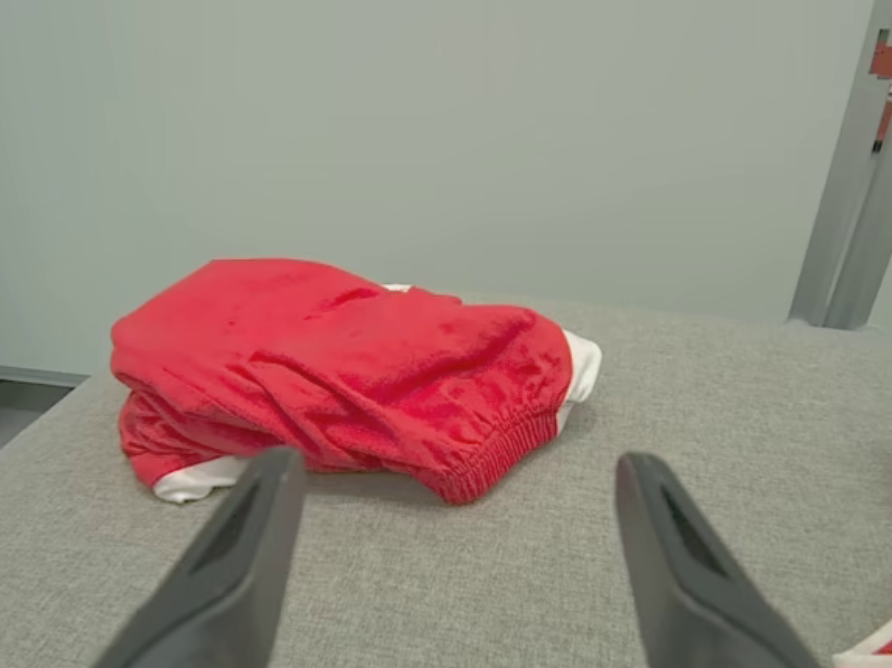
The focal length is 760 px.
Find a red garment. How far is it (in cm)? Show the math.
Pixel: (272, 356)
Endpoints: (110, 366), (566, 392)
Apparent size = √((566 − 110)² + (392 − 366)²) = 457 px
Actual size ≈ 18.1 cm
Depth = focal length × actual size / apparent size = 760 × 18.1 / 457 = 30.1 cm
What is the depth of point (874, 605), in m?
0.250
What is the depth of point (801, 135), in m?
0.659
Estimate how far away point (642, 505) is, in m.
0.095
